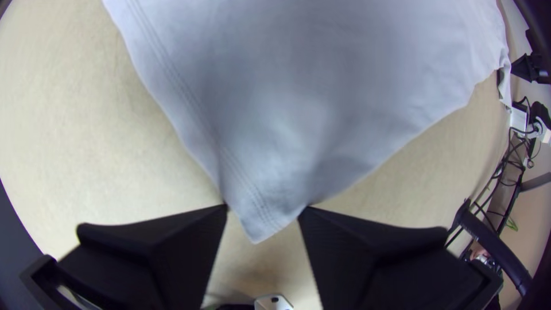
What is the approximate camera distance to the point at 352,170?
0.12m

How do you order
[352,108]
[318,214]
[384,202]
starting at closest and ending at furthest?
[318,214], [352,108], [384,202]

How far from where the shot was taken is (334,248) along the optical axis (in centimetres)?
6.3

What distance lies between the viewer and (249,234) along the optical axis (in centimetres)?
12.6

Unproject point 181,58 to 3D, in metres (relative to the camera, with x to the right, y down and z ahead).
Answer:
(-0.040, -0.049, 0.083)

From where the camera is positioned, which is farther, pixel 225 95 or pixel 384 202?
pixel 384 202

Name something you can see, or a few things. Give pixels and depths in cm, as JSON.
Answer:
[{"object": "shirt", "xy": [293, 121], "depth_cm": 10.0}]

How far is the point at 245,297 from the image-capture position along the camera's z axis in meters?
0.16

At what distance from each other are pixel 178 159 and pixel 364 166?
11.3cm

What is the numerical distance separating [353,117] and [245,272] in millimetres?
142

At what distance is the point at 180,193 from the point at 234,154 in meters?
0.04

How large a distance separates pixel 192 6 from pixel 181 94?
47mm

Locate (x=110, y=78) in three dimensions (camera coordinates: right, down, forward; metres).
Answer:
(-0.085, -0.044, 0.080)

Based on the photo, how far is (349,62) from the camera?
0.10 meters

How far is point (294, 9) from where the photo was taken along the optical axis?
80 millimetres

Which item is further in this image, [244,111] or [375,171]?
[375,171]

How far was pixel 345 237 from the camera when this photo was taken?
0.06 metres

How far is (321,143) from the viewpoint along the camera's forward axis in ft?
0.35
